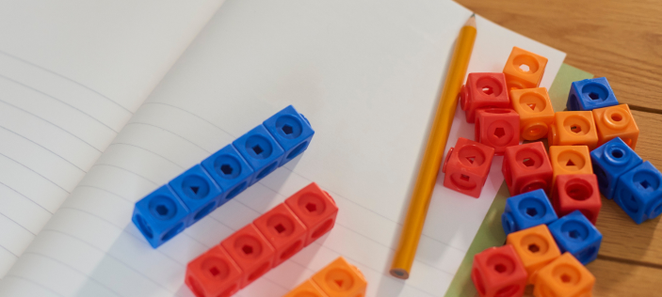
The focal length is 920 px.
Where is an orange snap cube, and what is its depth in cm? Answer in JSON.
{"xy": [534, 247], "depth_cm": 43.2}
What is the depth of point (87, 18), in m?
0.482
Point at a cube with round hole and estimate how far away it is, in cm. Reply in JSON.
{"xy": [314, 211], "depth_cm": 43.0}
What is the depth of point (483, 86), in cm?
47.3
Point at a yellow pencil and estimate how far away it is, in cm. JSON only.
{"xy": [434, 152], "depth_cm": 45.2}
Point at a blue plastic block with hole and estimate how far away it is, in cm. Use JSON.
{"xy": [612, 164], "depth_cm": 44.0}
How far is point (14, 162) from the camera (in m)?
0.442
